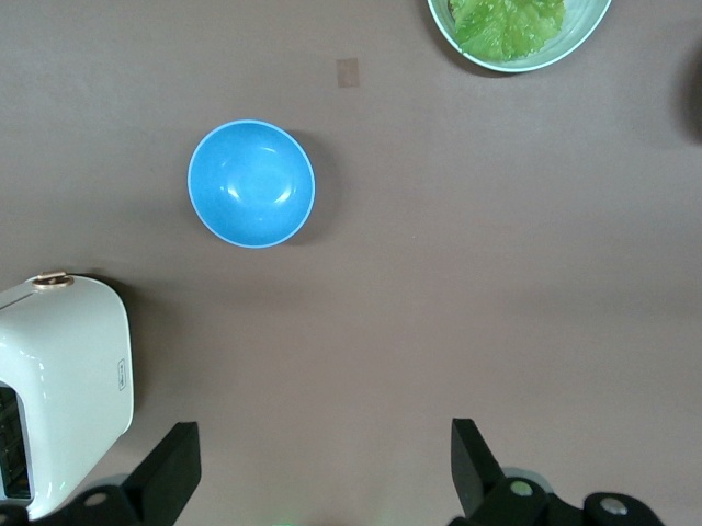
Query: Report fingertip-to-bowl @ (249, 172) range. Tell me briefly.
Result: 38.5 cm away.
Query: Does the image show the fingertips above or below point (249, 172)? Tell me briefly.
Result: The fingertips appear below point (249, 172) in the image.
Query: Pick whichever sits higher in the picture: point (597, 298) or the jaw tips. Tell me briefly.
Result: In the picture, point (597, 298) appears higher than the jaw tips.
